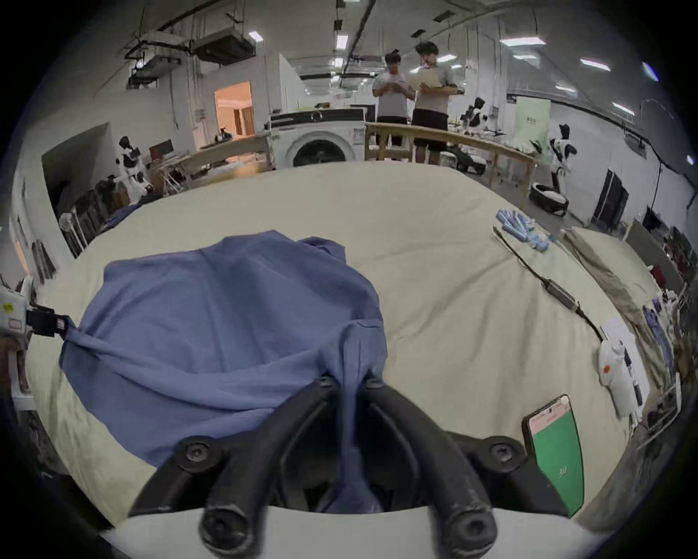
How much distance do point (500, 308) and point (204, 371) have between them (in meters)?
0.325

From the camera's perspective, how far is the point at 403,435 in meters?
0.066

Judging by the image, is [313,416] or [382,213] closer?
[313,416]

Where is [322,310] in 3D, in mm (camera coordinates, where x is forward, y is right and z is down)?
(164, -21, 25)

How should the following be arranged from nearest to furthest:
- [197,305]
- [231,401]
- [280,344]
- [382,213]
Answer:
[231,401]
[280,344]
[197,305]
[382,213]

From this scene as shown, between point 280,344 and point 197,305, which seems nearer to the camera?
point 280,344

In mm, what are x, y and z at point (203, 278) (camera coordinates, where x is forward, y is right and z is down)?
(195, -163, -2)

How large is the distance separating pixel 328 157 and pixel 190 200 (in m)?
0.897

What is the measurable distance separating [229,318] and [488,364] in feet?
0.835

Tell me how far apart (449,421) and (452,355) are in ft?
0.216

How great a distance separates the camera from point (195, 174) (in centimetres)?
397.4

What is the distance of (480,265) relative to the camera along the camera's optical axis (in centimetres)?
28.3

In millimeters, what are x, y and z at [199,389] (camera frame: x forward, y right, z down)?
(108, -106, 78)

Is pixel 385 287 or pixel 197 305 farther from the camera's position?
pixel 385 287

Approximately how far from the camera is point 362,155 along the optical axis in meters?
1.185

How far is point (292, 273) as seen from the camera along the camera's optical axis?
18.2cm

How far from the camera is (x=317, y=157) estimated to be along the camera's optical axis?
1190mm

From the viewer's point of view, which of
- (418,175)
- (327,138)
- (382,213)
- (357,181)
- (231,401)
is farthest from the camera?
(327,138)

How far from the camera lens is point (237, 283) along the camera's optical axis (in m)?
0.178

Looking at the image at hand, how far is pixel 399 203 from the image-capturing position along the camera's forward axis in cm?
45.6

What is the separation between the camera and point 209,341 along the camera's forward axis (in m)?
0.149

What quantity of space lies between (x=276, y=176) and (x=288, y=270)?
2.277ft

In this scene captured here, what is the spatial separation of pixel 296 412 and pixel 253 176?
0.931 m
